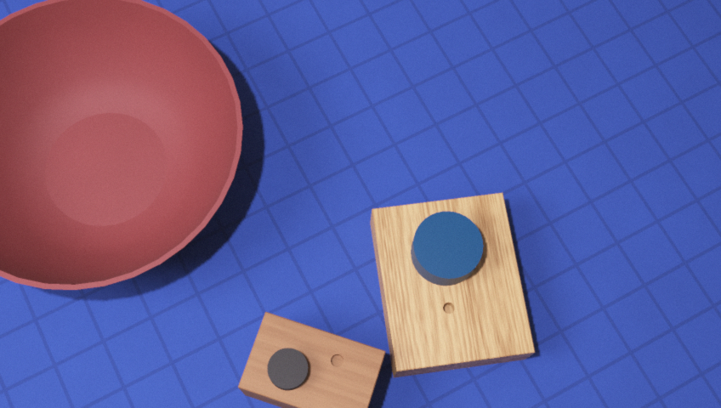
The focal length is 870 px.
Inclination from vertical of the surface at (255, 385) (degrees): 90 degrees
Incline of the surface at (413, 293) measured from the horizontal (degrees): 0 degrees
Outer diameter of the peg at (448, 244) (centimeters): 4 cm
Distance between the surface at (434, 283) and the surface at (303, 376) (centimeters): 10 cm
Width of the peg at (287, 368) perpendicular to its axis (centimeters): 2 cm
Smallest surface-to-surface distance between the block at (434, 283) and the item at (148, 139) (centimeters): 9 cm
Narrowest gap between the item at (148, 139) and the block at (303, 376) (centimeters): 6 cm
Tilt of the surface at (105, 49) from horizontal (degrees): 54 degrees
